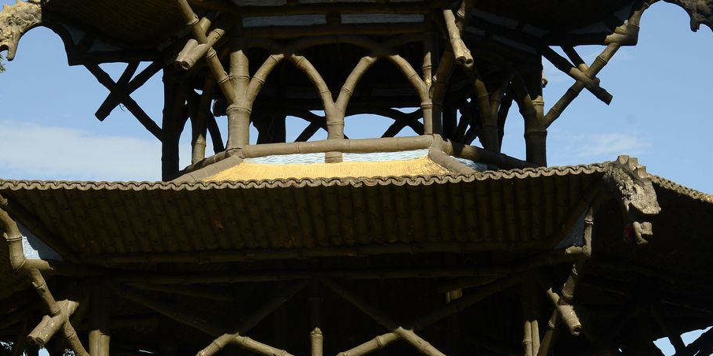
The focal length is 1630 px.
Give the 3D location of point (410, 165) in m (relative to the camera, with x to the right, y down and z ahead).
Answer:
(0.71, -0.16, 21.52)

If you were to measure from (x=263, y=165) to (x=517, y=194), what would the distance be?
432cm

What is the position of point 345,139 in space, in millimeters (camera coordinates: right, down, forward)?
(-155, -528, 22058)

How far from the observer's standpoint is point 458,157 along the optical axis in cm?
2228

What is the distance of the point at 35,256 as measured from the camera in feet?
64.2

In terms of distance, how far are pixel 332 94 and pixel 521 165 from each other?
3.15 metres

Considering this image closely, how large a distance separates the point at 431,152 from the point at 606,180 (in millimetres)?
3769

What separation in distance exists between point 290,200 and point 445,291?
10.0 ft

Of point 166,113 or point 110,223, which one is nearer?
point 110,223

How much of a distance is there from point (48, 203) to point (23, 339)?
3057 mm

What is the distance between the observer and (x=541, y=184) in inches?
747

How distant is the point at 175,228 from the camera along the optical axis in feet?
65.2

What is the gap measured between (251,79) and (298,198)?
4.11m

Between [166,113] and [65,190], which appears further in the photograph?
[166,113]

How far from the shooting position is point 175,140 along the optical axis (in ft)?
80.7

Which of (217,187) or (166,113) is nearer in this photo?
(217,187)

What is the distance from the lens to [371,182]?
18901 mm

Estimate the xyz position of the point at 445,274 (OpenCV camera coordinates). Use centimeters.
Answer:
(112, 121, 2059)

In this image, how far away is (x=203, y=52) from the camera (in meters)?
22.0

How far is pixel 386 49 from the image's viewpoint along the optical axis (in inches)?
881

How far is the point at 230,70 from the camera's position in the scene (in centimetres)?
2261
